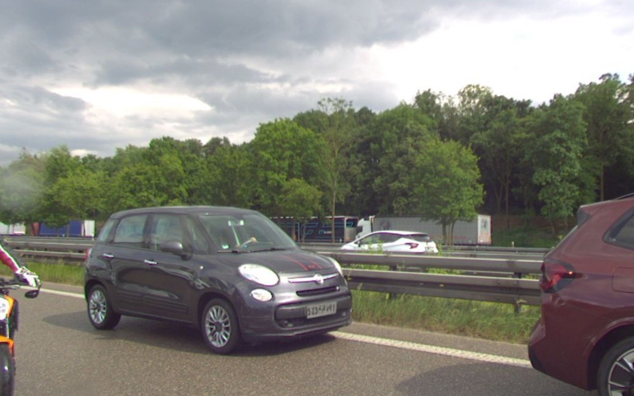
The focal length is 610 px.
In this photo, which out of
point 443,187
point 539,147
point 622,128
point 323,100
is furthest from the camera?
point 622,128

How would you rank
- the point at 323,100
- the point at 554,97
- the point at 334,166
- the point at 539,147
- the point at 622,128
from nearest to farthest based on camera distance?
the point at 323,100 < the point at 334,166 < the point at 539,147 < the point at 622,128 < the point at 554,97

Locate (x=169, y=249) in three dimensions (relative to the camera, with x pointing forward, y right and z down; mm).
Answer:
(7127, -1701, 577)

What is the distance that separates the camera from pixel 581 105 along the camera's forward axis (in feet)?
205

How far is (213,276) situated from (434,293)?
3125 mm

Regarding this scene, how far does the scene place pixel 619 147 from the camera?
71.7 metres

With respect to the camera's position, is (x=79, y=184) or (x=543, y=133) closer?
(x=543, y=133)

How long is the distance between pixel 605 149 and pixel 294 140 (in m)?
37.2

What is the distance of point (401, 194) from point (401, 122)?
12149mm

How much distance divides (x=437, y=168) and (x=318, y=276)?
3989cm

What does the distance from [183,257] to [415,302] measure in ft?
10.9

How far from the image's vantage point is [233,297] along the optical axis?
6.58 meters

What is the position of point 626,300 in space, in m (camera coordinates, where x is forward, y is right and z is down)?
(3.77, 1.97, 0.63)

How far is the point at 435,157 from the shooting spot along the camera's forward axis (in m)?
44.0

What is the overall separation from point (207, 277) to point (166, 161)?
6390cm

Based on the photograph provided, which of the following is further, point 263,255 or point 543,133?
point 543,133

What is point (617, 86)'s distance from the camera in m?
67.6

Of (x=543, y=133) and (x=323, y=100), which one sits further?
(x=543, y=133)

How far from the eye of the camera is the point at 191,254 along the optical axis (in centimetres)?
715

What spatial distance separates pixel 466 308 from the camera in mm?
7934

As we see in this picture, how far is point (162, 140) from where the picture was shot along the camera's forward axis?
72.5 meters

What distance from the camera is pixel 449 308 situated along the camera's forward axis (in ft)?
26.6

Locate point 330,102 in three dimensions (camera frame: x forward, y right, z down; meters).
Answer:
(52.59, 1.19, -8.00)
